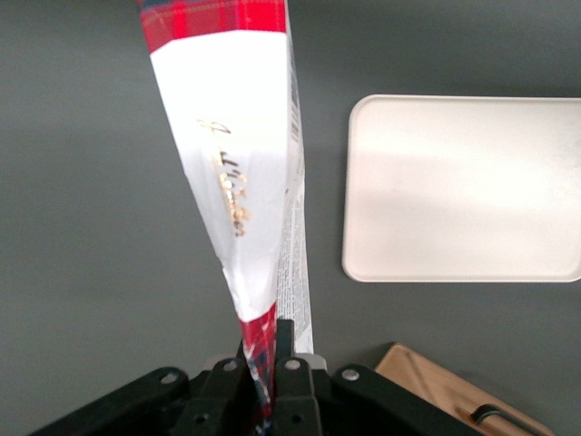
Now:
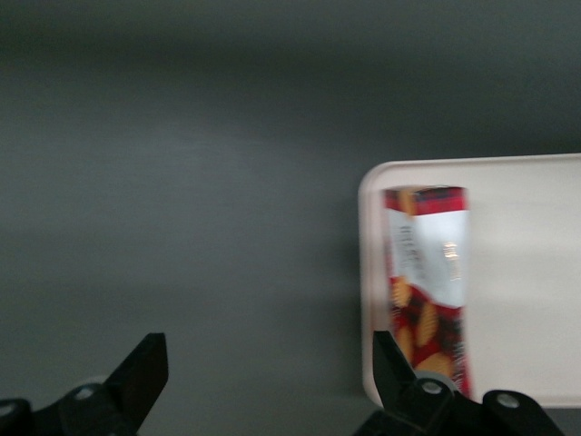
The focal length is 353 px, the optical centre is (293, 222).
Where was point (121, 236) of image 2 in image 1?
[155, 144]
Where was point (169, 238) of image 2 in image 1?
hidden
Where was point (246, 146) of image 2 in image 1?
hidden
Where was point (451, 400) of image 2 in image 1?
on the gripper
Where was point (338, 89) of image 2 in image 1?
[338, 31]
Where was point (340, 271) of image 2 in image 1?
[329, 179]
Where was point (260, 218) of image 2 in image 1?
hidden
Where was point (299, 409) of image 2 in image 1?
hidden
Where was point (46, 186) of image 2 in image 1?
[91, 98]
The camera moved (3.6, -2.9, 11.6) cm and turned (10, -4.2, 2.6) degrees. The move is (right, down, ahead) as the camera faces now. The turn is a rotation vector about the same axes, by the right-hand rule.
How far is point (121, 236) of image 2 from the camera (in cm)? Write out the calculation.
Same point in image 1: (155, 144)
Lens distortion: small
Without the rotation = (155, 144) rotated by (-10, 4.2, -2.6) degrees = (185, 213)
Disparity in x = 185 - 121 = 64 px
Pixels from centre = 185 - 293 = -108 px
Depth = (focal length · move right - pixels from centre · move ahead) / disparity = (353 · 3.6 - (-108) · 11.6) / 64 = (1270.8 - (-1252.8)) / 64 = 2523.6 / 64 = 39.4 cm
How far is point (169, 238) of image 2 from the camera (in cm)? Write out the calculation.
Same point in image 1: hidden, so can't triangulate
Depth by eye ≈ 38.7 cm
